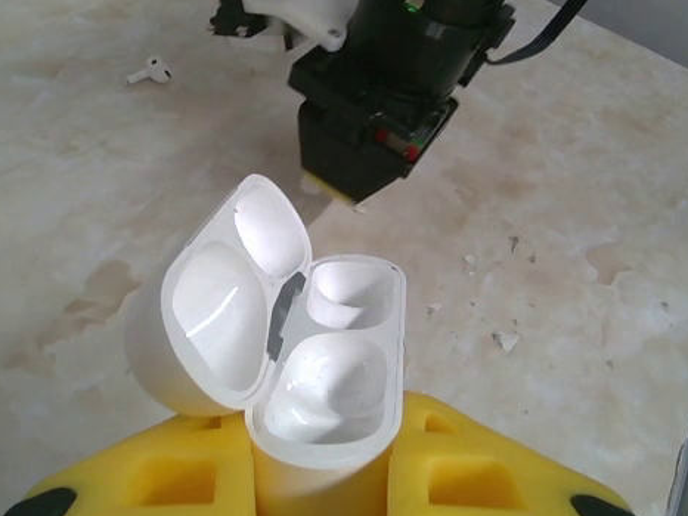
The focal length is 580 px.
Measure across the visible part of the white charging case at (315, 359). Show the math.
Real span ≈ 3.7 cm
Edge pixels: (171, 261), (401, 417)
Apparent span = sqrt((401 - 171)^2 + (417 - 261)^2) = 278 px
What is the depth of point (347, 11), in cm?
27.4
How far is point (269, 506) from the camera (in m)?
0.075
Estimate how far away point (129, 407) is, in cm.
25.7
